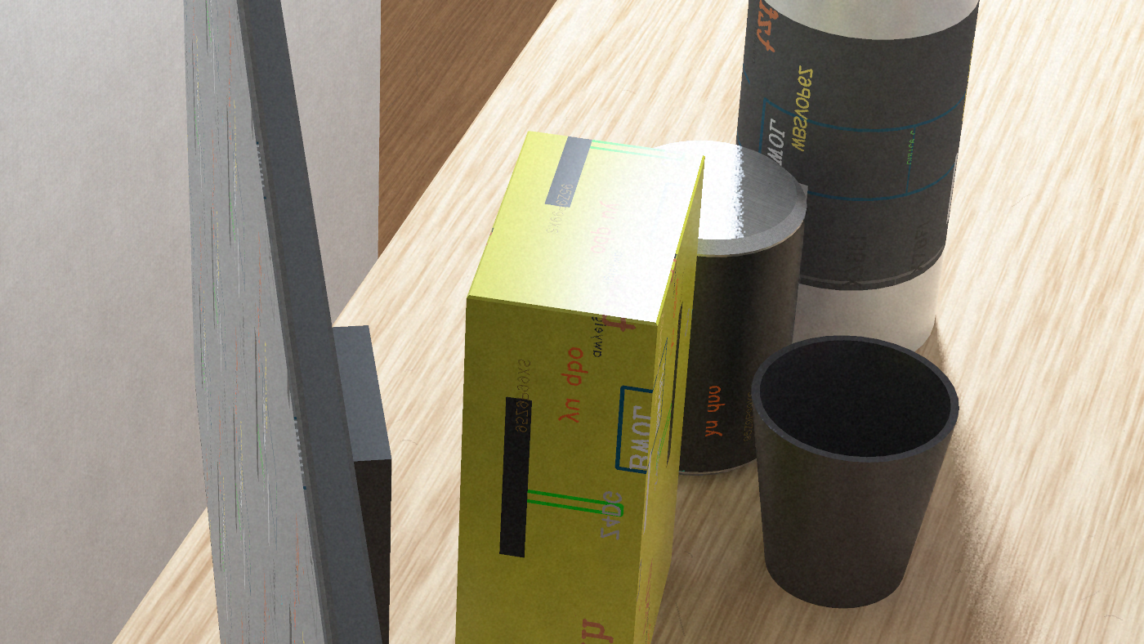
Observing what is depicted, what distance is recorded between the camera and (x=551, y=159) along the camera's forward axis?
1059mm

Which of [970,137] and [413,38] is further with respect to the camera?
[413,38]

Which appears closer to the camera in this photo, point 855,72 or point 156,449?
point 855,72

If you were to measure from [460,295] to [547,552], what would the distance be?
27.1cm

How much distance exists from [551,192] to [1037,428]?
292 millimetres

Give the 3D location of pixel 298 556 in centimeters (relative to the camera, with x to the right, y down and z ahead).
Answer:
(-5.0, 4.3, 58.1)

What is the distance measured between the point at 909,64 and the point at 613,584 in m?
0.257

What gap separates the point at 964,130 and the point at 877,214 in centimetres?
20.8

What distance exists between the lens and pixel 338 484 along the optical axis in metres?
0.545

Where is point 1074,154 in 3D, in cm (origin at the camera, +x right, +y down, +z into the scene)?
(22.4, -7.4, 141.1)

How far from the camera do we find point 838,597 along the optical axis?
115.2 centimetres

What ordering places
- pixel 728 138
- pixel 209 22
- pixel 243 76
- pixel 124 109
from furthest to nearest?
1. pixel 124 109
2. pixel 728 138
3. pixel 209 22
4. pixel 243 76

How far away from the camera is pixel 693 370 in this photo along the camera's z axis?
1.180 m

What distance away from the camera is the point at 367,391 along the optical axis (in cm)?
78.9

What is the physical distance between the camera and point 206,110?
0.886m

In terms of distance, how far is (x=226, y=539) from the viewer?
2.975ft

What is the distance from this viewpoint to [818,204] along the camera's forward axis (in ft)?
4.028

